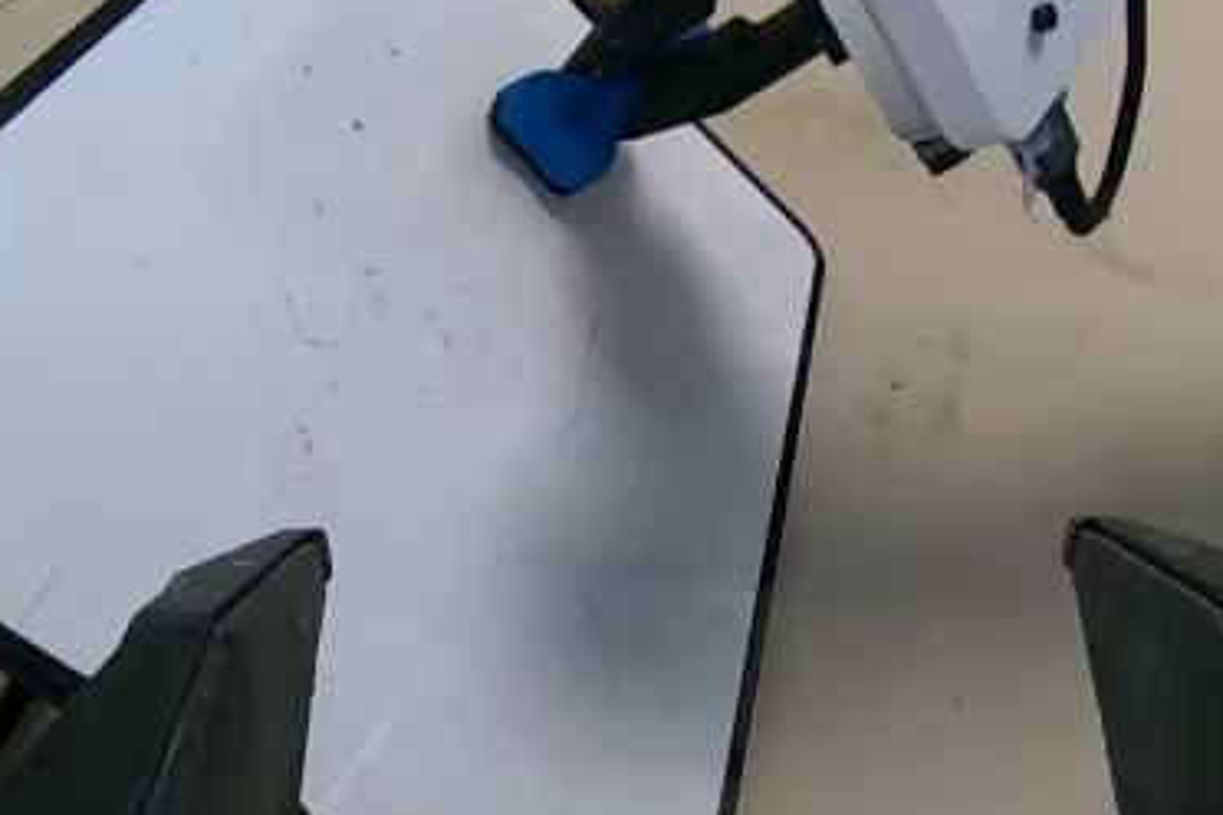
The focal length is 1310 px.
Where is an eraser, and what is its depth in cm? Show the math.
Position in the image: (560, 126)
Edges: (490, 128), (618, 136)
Size in pixels = √((618 − 490)² + (136 − 128)²) = 128 px
Physical size ≈ 3.5 cm
Depth = focal length × physical size / size in pixels = 1310 × 3.5 / 128 = 35.8 cm
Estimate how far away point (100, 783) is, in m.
0.079
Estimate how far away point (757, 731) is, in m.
0.302
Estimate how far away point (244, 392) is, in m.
0.239
